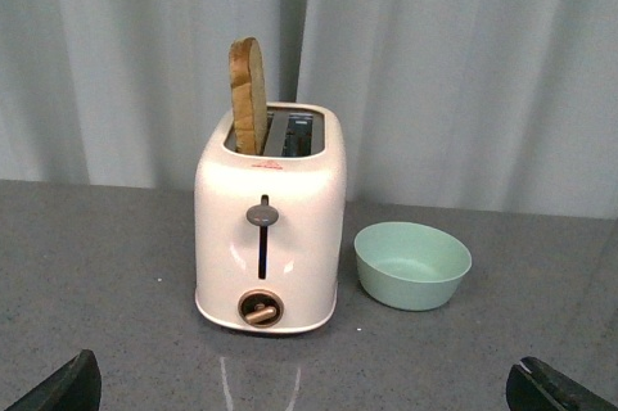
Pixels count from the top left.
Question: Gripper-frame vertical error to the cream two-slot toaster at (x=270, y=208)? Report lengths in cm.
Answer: down by 8.8

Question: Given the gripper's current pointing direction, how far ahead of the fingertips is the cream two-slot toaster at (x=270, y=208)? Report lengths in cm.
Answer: 27.9

